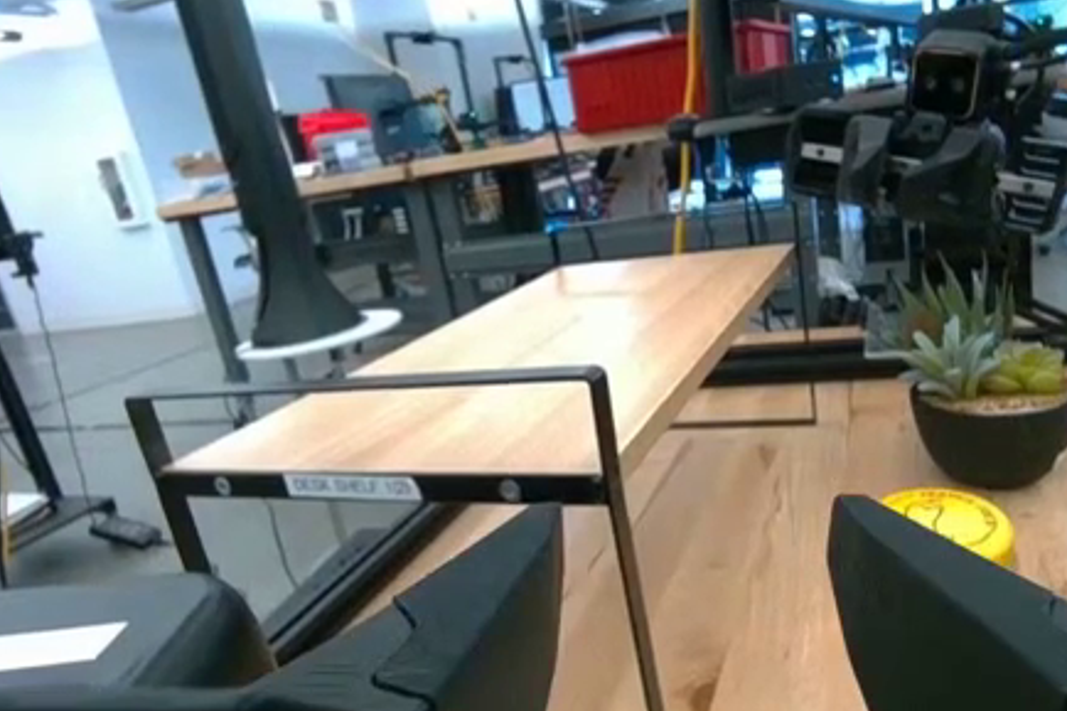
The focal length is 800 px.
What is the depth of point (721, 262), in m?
0.578
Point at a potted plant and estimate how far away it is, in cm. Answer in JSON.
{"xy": [996, 387], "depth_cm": 47.7}
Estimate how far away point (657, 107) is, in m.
2.387
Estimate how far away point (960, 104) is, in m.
0.514
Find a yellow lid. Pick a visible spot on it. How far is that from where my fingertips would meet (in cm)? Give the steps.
Where the fingertips would meet: pixel (707, 536), depth ≈ 11.0 cm
Yellow lid: pixel (952, 512), depth ≈ 26.6 cm
Ahead = object depth - fingertip depth = 26.6 - 11.0 = 15.6 cm
Right of the fingertips ≈ 9.7 cm
Down from the fingertips ≈ 2.0 cm
Straight-line distance = √(ahead² + right² + down²) = √(15.6² + 9.7² + 2.0²) = 18.5 cm
